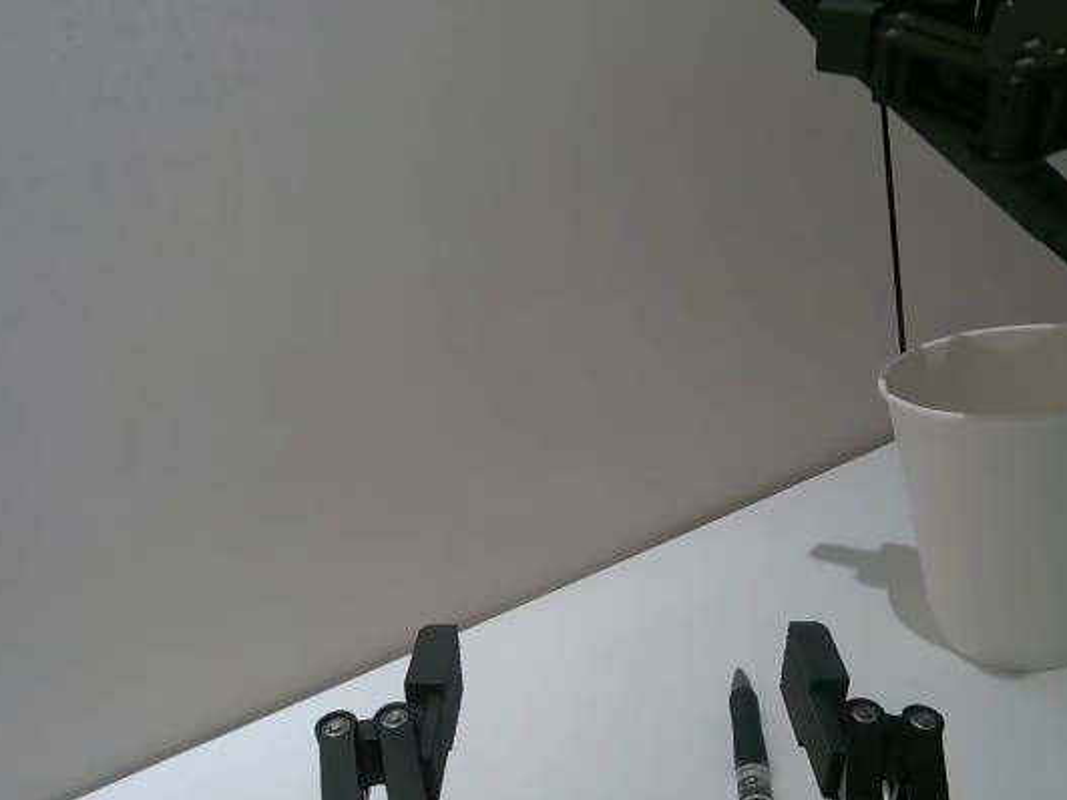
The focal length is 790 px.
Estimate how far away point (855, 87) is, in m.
0.413
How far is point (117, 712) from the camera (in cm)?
36.6
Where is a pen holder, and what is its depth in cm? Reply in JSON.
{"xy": [1019, 505], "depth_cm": 27.0}
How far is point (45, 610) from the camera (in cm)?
34.0
